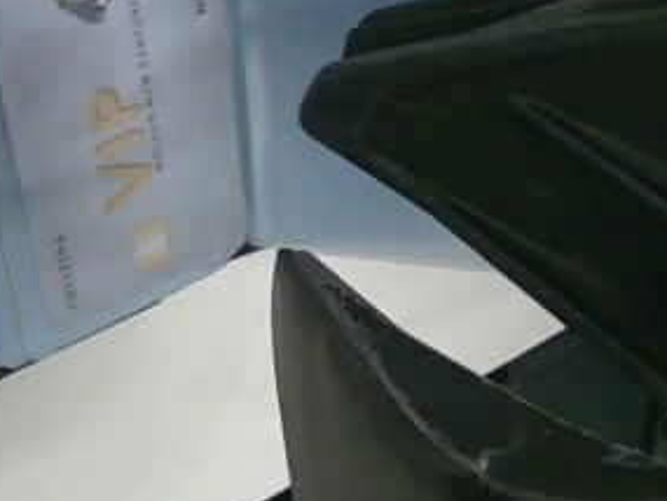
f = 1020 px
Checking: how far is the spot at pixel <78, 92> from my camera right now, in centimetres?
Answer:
~20 cm
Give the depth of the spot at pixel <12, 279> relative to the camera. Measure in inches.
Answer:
~8 in
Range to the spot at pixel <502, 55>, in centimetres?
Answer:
~16 cm
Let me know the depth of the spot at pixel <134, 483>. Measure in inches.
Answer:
~10 in
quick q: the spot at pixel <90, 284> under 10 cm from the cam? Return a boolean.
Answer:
false
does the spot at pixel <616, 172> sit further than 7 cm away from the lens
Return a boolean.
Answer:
true
